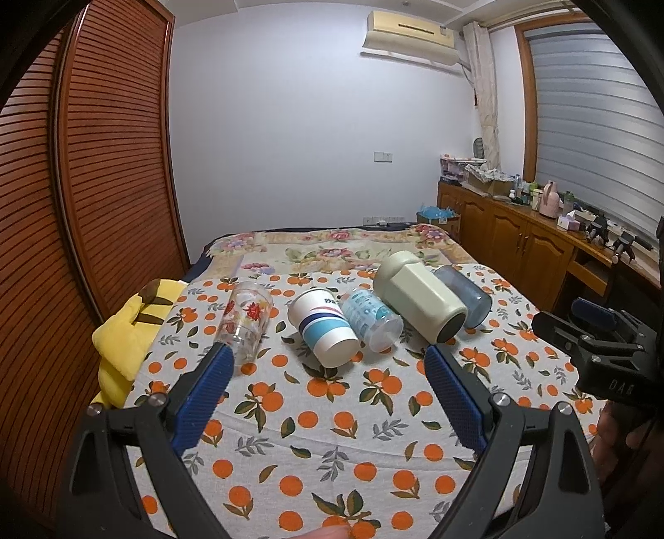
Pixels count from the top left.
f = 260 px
nearer to lens (the orange-print cloth @ column 303, row 446 / the white paper cup @ column 314, row 313): the orange-print cloth
the white paper cup @ column 314, row 313 measured width: 55 mm
the white paper cup @ column 314, row 313 longest dimension: 101 mm
